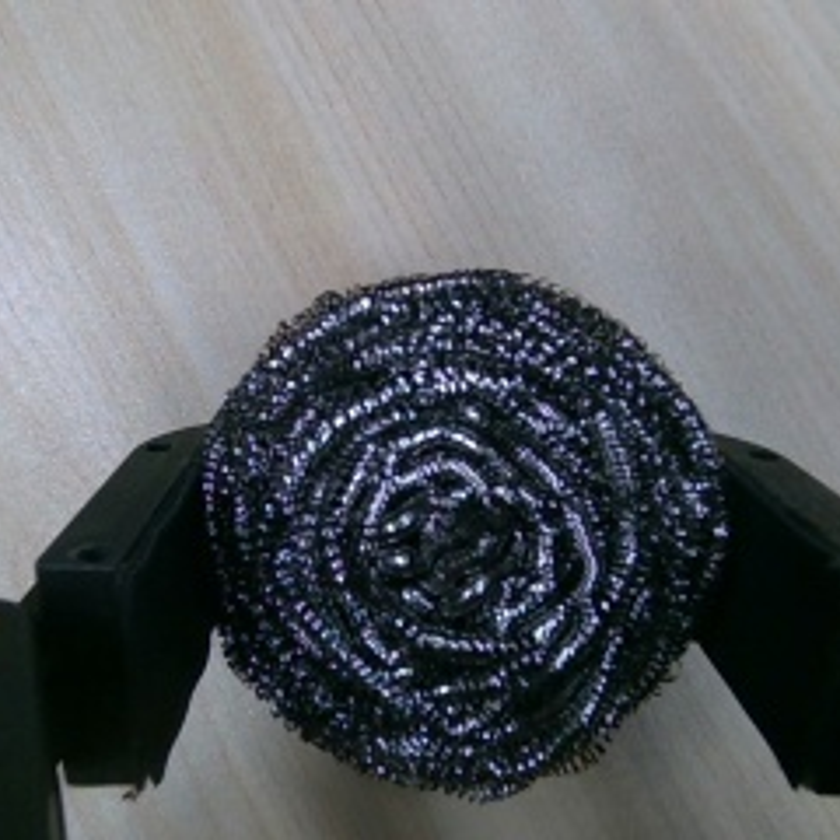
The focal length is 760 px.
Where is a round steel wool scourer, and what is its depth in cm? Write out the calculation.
Pixel: (463, 498)
Opposite edges: (302, 730), (611, 318)
Apparent size = sqrt((611 - 302)^2 + (730 - 318)^2) = 515 px
True size ≈ 5.3 cm
Depth = focal length * true size / apparent size = 760 * 5.3 / 515 = 7.8 cm
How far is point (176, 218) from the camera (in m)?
0.118
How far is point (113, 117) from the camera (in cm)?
11.8
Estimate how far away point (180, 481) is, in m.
0.083
